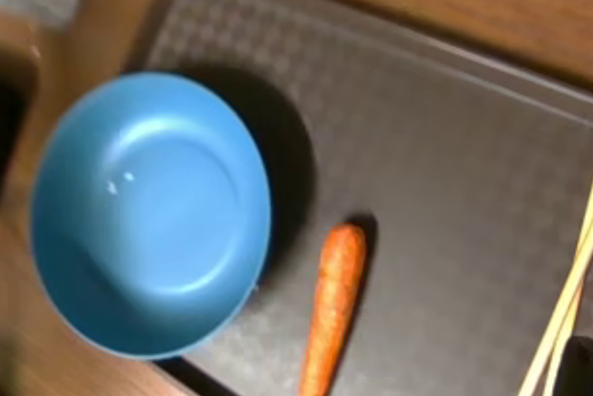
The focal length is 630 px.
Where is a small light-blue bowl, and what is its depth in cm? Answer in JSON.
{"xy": [151, 194], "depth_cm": 49.8}
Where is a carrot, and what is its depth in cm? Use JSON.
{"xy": [344, 248], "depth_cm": 40.8}
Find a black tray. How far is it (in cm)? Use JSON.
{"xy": [422, 138], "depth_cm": 42.0}
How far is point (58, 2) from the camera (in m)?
0.53
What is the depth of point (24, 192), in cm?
55.7
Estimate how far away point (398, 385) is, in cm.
41.0
